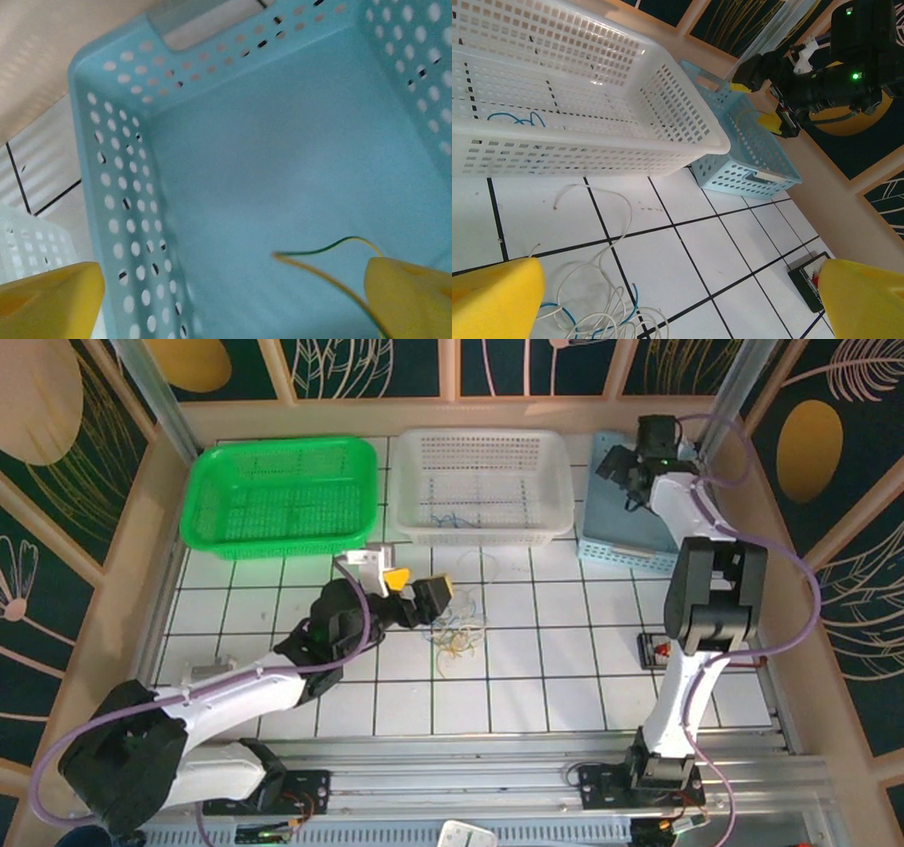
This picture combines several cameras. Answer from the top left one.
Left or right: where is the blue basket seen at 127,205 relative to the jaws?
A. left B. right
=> A. left
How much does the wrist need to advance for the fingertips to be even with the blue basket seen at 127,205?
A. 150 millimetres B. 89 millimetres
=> B. 89 millimetres
